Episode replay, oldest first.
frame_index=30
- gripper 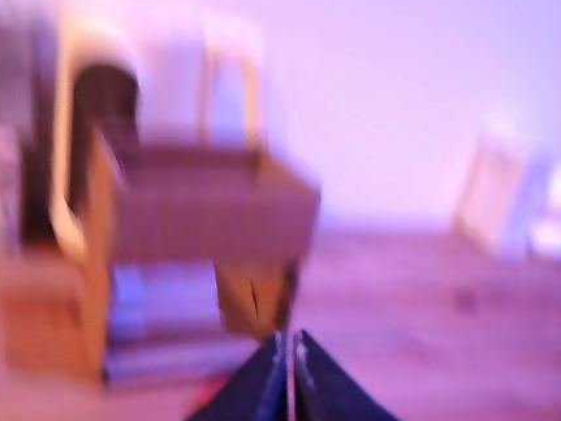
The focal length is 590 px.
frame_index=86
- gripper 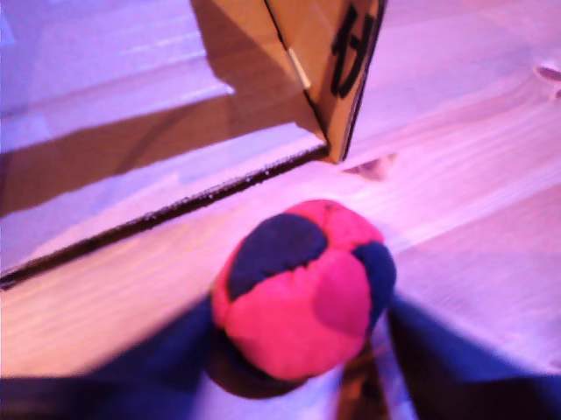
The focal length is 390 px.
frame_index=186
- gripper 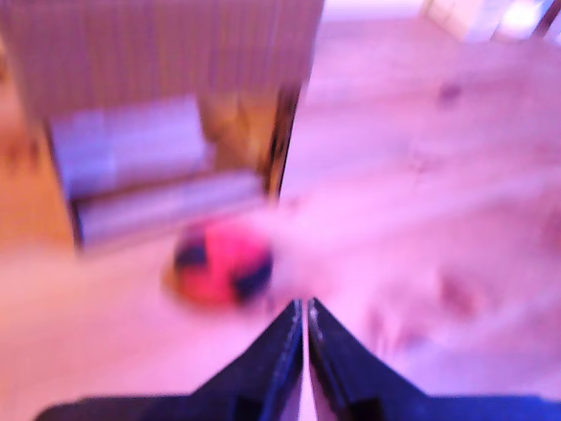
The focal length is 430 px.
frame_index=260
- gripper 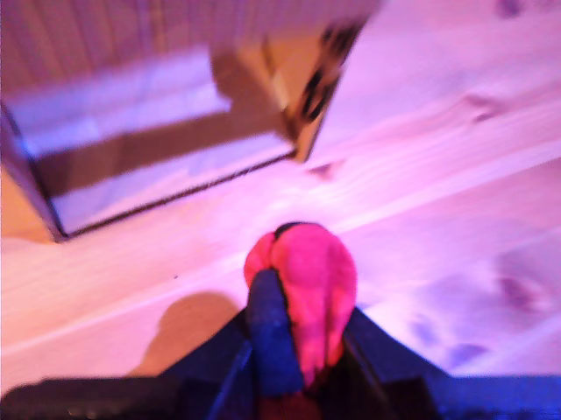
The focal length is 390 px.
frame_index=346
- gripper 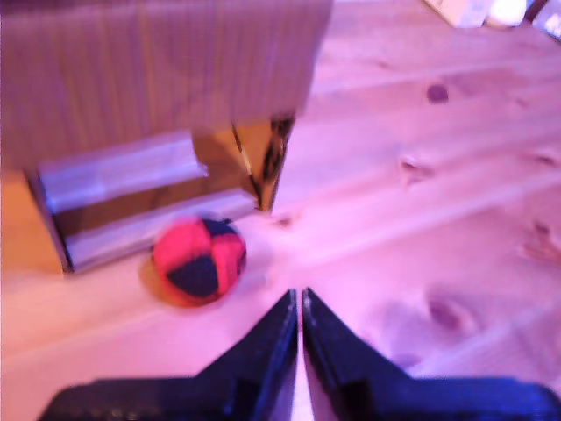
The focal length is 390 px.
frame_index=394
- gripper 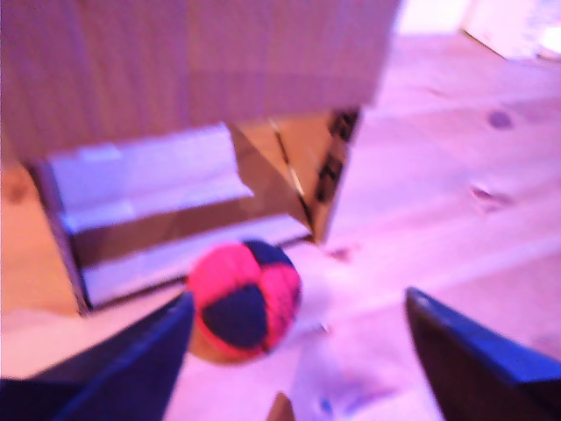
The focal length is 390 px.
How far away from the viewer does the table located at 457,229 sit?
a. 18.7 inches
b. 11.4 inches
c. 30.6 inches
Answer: b
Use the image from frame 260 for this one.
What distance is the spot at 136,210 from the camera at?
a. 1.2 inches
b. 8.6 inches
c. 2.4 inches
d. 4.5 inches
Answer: b
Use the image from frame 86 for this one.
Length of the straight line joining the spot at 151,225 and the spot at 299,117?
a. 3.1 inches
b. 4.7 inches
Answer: a
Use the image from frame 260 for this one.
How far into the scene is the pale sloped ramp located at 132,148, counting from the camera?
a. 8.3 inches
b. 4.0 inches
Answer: a
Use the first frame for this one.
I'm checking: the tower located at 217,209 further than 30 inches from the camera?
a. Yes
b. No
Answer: b
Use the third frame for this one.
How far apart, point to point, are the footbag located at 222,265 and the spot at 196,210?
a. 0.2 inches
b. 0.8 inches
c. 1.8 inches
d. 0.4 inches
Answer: c
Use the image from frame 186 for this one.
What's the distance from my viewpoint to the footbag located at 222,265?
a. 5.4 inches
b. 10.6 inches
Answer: b
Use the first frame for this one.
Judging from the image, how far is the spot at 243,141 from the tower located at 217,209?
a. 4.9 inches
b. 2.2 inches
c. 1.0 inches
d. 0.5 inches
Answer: a
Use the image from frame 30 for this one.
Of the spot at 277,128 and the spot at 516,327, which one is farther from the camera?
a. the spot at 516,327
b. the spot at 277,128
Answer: b
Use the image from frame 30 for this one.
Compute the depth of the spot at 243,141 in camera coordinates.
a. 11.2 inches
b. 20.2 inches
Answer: b
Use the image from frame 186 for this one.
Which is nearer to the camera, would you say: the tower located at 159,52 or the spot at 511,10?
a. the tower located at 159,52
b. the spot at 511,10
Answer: a
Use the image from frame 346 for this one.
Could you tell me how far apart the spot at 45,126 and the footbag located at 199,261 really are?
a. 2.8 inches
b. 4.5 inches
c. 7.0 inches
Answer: b
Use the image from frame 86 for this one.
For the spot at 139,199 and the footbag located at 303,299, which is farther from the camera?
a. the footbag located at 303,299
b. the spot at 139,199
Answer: b
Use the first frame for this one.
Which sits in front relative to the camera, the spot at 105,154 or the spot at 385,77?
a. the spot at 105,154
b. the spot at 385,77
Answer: a
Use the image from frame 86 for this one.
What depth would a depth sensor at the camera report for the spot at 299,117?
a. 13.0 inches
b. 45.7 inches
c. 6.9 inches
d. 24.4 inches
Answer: c
